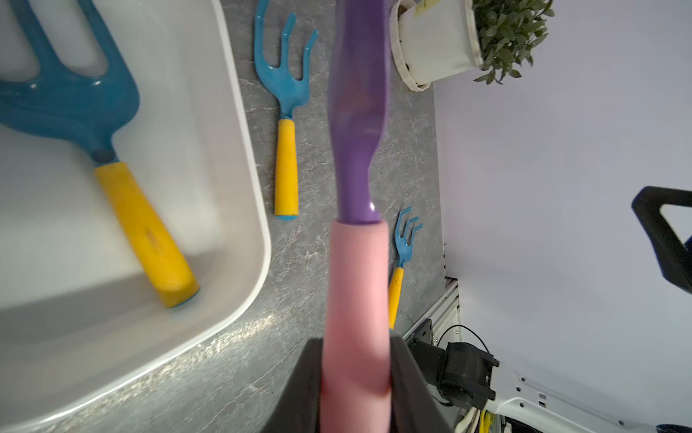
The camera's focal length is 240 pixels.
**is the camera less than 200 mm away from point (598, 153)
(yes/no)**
no

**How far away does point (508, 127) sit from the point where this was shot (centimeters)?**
55.7 cm

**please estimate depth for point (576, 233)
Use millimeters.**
525 mm

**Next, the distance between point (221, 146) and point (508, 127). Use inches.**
23.9 in

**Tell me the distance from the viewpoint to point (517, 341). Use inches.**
25.3 in

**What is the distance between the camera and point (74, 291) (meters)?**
0.156 m

